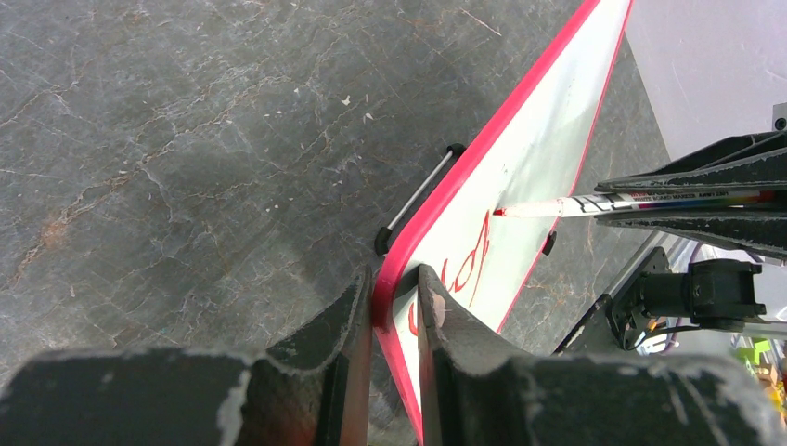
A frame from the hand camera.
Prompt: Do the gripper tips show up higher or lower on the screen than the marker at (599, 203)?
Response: Lower

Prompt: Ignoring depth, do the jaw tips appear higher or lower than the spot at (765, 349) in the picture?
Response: Higher

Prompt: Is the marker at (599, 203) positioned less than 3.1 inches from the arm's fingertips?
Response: No

